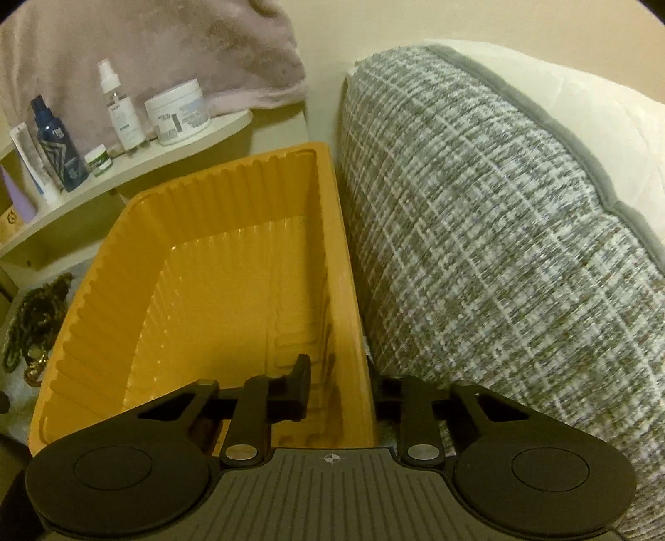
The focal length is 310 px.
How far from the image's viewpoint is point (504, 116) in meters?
0.116

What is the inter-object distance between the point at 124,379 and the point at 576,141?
11.98 inches

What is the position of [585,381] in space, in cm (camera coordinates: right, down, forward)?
(8.1, 3.0, 7.1)

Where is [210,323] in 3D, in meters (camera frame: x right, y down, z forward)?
(-0.090, 0.026, 0.218)

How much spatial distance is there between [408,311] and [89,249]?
46.8 cm

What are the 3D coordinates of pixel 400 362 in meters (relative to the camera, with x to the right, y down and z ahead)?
(0.034, 0.037, 0.151)

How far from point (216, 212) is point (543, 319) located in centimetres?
27.7

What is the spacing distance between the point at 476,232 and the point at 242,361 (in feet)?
0.494

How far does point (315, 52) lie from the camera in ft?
0.959

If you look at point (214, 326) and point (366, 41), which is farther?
point (366, 41)

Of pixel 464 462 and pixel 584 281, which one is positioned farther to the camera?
pixel 584 281

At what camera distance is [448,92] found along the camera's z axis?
0.435 feet

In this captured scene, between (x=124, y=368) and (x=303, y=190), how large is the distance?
0.211 metres

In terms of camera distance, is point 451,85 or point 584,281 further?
point 451,85

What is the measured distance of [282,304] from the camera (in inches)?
8.84

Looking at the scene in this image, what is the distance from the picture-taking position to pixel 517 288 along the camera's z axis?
9.7 centimetres

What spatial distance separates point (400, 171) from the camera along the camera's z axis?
0.490 feet

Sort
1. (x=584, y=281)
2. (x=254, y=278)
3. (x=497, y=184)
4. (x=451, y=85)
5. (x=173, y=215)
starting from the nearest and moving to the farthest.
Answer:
(x=584, y=281) < (x=497, y=184) < (x=451, y=85) < (x=254, y=278) < (x=173, y=215)

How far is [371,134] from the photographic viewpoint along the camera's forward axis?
172mm

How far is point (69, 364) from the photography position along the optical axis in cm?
13.6

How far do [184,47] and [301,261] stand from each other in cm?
27.3

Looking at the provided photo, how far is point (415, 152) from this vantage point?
0.466ft

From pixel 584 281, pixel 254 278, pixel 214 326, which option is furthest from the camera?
pixel 254 278
